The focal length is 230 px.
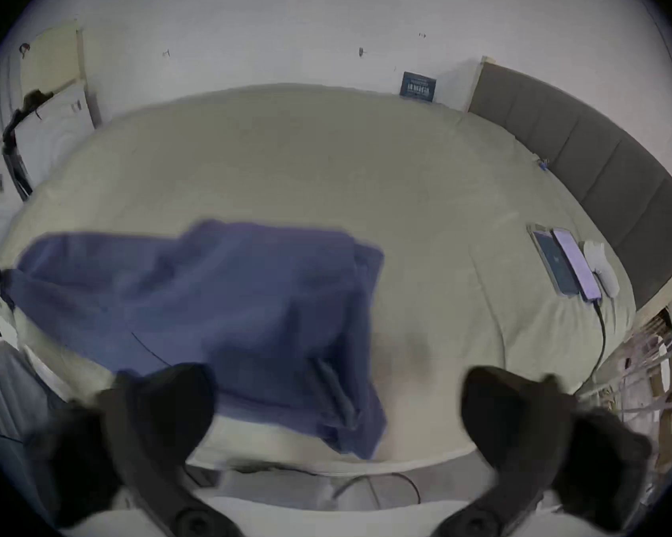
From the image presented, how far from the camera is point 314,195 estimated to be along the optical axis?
29.8 centimetres

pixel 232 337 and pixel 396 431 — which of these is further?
pixel 396 431

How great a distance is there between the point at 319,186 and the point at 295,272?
0.690ft

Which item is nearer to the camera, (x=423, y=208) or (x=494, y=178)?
(x=423, y=208)

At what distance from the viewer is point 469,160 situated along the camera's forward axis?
1.364ft

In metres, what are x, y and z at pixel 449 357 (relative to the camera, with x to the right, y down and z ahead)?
(0.104, 0.084, 0.182)

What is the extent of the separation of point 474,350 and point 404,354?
2.92 inches

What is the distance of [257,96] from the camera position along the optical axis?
2.594 feet

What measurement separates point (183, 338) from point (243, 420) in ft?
0.281

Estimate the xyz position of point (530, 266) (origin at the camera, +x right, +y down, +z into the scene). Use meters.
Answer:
(0.282, 0.001, 0.248)

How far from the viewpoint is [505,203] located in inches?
12.93

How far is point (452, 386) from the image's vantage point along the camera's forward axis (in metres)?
0.167

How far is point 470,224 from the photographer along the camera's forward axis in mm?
287

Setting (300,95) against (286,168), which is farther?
(300,95)

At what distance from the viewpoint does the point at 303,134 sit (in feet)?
1.413

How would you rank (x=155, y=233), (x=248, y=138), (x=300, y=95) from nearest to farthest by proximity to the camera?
(x=155, y=233) < (x=248, y=138) < (x=300, y=95)

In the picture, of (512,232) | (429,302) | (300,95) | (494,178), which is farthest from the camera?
(300,95)

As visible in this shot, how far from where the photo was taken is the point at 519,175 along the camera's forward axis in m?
0.400

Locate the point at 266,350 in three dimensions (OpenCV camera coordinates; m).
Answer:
(-0.039, 0.047, 0.121)

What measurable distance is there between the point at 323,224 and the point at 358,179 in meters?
0.116

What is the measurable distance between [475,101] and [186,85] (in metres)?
1.469

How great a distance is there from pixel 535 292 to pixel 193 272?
14.57 inches

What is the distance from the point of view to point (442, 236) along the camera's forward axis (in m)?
0.269
